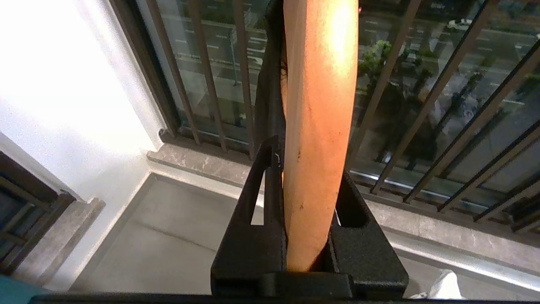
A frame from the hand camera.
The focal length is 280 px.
**Is pixel (141, 219) at less than 70 centimetres from the camera?**
No.

**Distance of pixel (34, 119) from the lens?**
82.5 centimetres.

**distance from camera to pixel (218, 219)?**
139.9 centimetres.

**please estimate depth for pixel (37, 264)**
102.1 centimetres.

**In this image, which is closer: pixel (193, 178) or pixel (118, 153)?**
Pixel (118, 153).

**Camera distance of pixel (138, 111)?**
115.5 centimetres.

